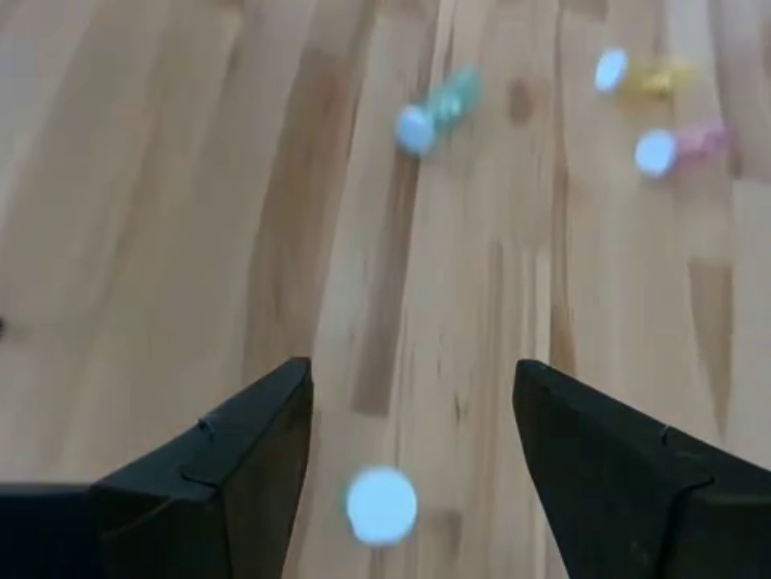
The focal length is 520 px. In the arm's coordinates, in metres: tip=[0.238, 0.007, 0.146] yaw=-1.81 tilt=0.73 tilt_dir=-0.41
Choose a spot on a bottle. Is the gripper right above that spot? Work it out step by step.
Bottle: pixel (428, 119)
Spot straight below the gripper: (349, 448)
Offset right in the image ≈ 0.041 m
Offset up in the image ≈ 0.184 m
Image right, in the arm's axes = (cos(yaw), sin(yaw)) = (cos(-1.81), sin(-1.81)) = (-0.237, -0.972)
Image up, in the arm's axes = (-sin(yaw), cos(yaw)) = (0.972, -0.237)
Move = offset right * image right + offset up * image up = 0.041 * (-0.237, -0.972) + 0.184 * (0.972, -0.237) = (0.169, -0.083) m
Target = tip + move = (0.238, 0.007) + (0.169, -0.083) = (0.407, -0.076) m
Length of the move = sqrt(0.169^2 + (-0.083)^2) = 0.188 m
Lined up (within 0.02 m)? 0.188 >= 0.02, so no
